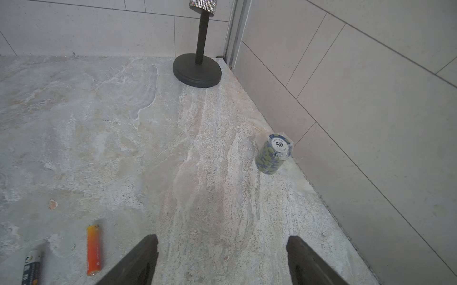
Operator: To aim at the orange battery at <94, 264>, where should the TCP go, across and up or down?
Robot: That's 12.3 centimeters left and 7.2 centimeters down.
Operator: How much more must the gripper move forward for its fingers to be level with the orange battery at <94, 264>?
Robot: It's 2.8 centimeters.
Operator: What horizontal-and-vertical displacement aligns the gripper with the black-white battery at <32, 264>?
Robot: The move is 17.3 centimeters left and 6.3 centimeters down.
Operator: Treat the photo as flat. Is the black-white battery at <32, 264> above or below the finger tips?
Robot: The black-white battery at <32, 264> appears below the finger tips in the photo.
